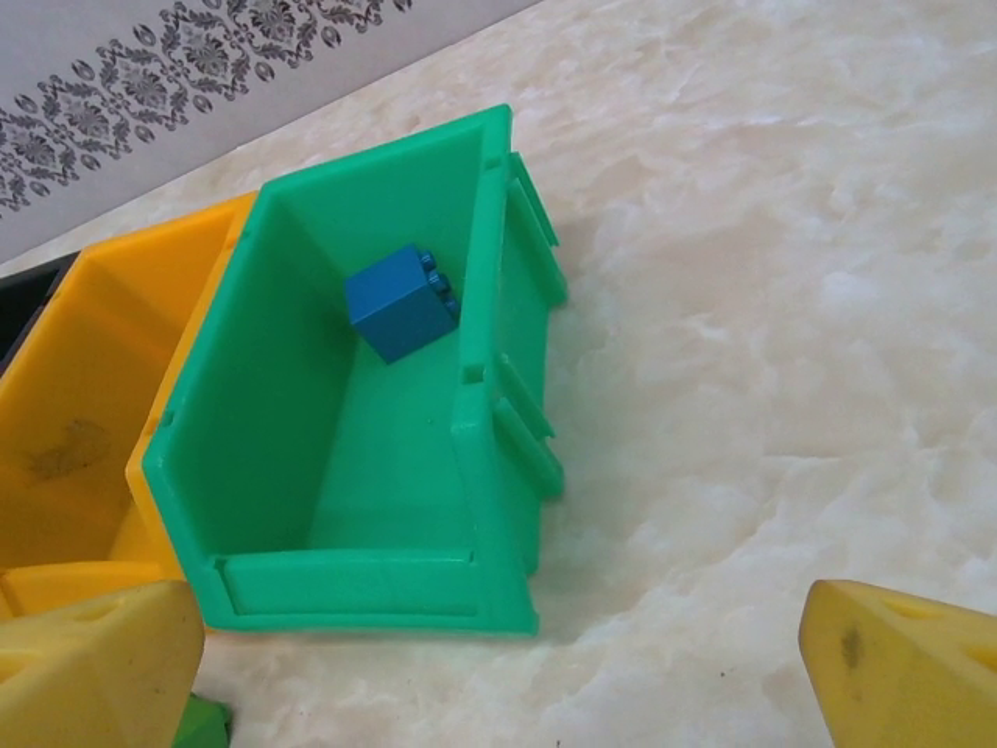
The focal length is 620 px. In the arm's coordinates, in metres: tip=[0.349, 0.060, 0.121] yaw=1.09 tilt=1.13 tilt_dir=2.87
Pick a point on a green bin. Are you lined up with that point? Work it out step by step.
Green bin: pixel (499, 390)
Where the gripper would land if lowered vertically: (657, 713)
Gap right in the picture ~ -0.017 m
Gap up in the picture ~ 0.072 m
Picture right, in the arm's axes = (cos(yaw), sin(yaw)) = (cos(1.09), sin(1.09)) = (0.462, 0.887)
Picture up, in the arm's axes = (-sin(yaw), cos(yaw)) = (-0.887, 0.462)
Move = gap right * picture right + gap up * picture up = -0.017 * (0.462, 0.887) + 0.072 * (-0.887, 0.462) = (-0.072, 0.018) m
Target = tip + move = (0.349, 0.060) + (-0.072, 0.018) = (0.277, 0.078) m
Distance to move = sqrt((-0.072)**2 + 0.018**2) = 0.074 m
Lined up (within 0.02 m)? 0.074 >= 0.02, so no
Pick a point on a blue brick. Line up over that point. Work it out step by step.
Blue brick: pixel (401, 301)
Where the gripper would land if lowered vertically: (657, 713)
Gap right in the picture ~ -0.078 m
Gap up in the picture ~ 0.159 m
Picture right, in the arm's axes = (cos(yaw), sin(yaw)) = (cos(1.09), sin(1.09)) = (0.462, 0.887)
Picture up, in the arm's axes = (-sin(yaw), cos(yaw)) = (-0.887, 0.462)
Move = gap right * picture right + gap up * picture up = -0.078 * (0.462, 0.887) + 0.159 * (-0.887, 0.462) = (-0.177, 0.004) m
Target = tip + move = (0.349, 0.060) + (-0.177, 0.004) = (0.172, 0.064) m
Distance to move = sqrt((-0.177)**2 + 0.004**2) = 0.177 m
Lined up to begin with (within 0.02 m)? 0.177 >= 0.02, so no
